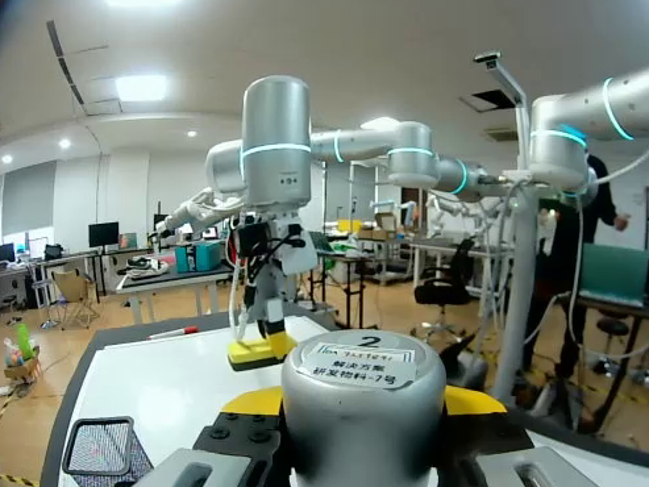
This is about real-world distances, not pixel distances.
Euclidean point (366, 53)–point (365, 240)	10.0 ft
camera range to point (228, 303)	11.1 ft
point (331, 186) observed depth	16.9 ft
estimated depth of point (366, 53)	7.2 ft
farther object (point (161, 312) | point (365, 240))	point (365, 240)
point (331, 186)–point (279, 325) distance	16.2 ft
spatial distance point (161, 312) to point (262, 386)	10.6 ft
point (279, 325) depth from viewpoint	1.2 ft
